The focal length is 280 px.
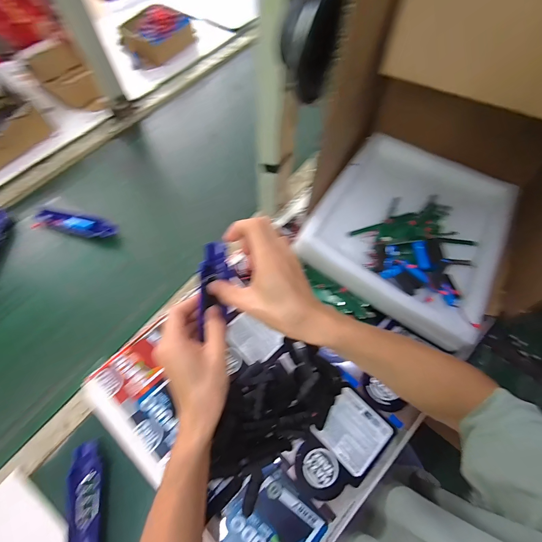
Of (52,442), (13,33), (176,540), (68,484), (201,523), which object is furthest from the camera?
(13,33)

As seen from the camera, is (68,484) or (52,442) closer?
(68,484)

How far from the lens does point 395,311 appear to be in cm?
42.0

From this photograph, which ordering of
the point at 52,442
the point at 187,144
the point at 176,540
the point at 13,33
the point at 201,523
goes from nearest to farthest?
1. the point at 176,540
2. the point at 201,523
3. the point at 52,442
4. the point at 187,144
5. the point at 13,33

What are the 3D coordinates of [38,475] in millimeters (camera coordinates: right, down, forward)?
(-307, 271, 356)

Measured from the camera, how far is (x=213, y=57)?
825 mm

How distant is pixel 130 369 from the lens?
1.354 feet

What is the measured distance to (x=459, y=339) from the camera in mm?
387

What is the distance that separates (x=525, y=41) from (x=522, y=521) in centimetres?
64.2

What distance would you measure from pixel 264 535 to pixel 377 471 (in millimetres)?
163

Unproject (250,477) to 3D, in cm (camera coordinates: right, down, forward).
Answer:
(-2.6, 26.8, 35.3)

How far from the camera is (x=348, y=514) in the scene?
1.117 ft

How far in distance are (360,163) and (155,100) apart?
0.53 m

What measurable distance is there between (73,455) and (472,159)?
0.91 meters

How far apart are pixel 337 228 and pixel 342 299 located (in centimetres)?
11.7

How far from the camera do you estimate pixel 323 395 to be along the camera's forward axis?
1.257 feet

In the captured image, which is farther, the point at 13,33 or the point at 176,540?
the point at 13,33

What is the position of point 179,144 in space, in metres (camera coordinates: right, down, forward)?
(-0.223, -0.306, 0.696)

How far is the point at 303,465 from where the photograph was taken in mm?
363

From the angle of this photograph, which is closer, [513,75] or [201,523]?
[201,523]

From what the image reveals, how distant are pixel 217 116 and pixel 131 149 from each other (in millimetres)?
223

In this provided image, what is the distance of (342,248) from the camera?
0.45 m

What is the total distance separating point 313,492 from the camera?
34.8 cm
